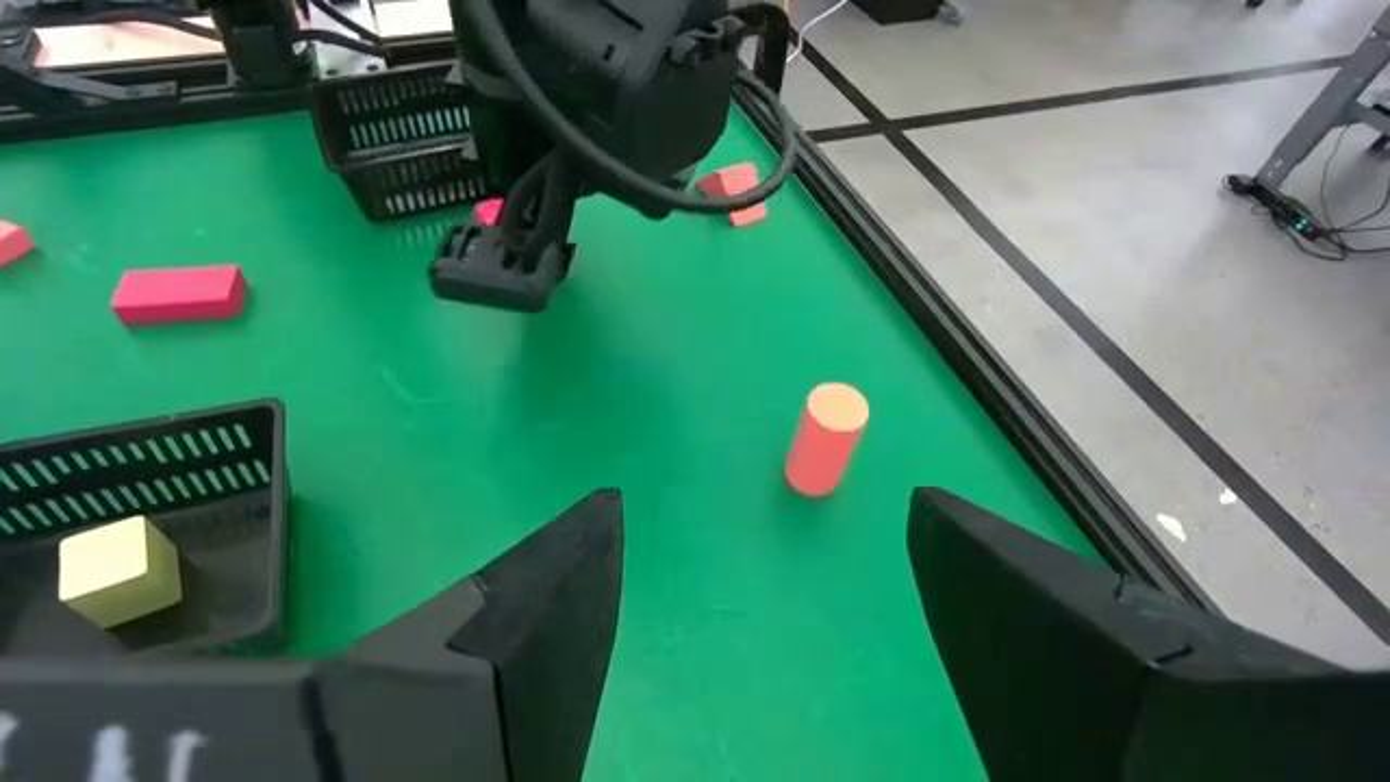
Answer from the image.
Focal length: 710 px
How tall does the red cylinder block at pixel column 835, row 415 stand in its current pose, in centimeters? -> 6.1 cm
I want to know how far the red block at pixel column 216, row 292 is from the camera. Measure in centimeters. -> 40.2 cm
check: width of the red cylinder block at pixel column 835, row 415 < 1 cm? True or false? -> false
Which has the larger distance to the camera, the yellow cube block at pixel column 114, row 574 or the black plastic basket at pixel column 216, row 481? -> the black plastic basket
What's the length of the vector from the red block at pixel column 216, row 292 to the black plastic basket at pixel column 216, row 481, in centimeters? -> 13.6 cm
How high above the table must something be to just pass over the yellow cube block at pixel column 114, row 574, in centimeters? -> 3.4 cm
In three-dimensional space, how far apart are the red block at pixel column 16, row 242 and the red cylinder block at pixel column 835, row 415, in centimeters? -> 49.4 cm
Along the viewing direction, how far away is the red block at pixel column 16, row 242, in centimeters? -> 42.2 cm
